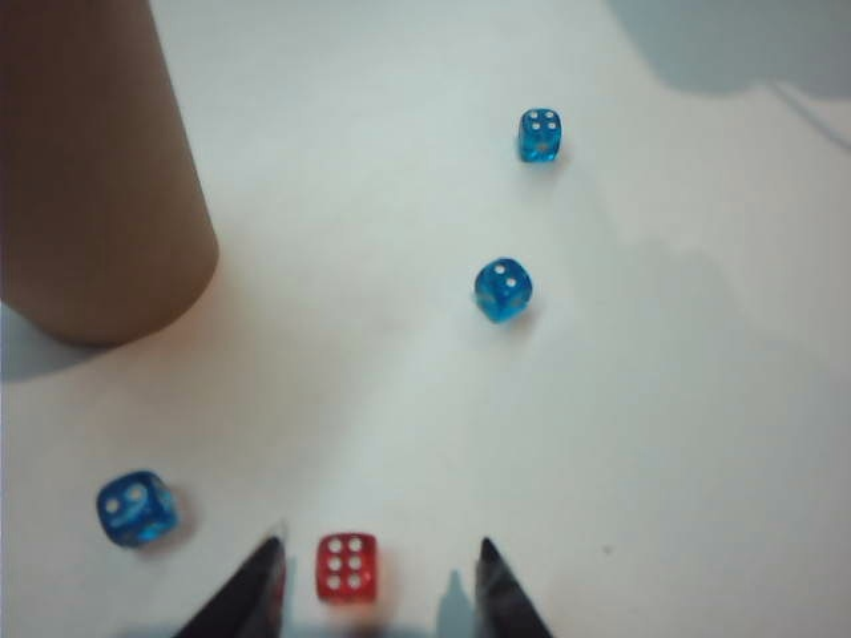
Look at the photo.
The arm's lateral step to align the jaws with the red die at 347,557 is 0.3 in to the left.
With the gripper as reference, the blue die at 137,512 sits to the left.
